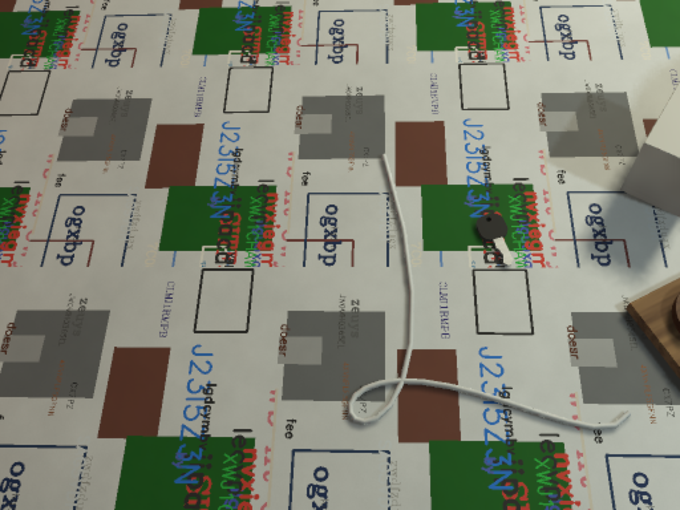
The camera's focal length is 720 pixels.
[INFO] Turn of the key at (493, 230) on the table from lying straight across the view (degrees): 74
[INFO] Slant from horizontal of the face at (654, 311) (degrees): 0
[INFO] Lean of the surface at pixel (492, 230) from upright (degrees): 90
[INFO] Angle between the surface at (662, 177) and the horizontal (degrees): 90
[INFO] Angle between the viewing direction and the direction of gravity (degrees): 29
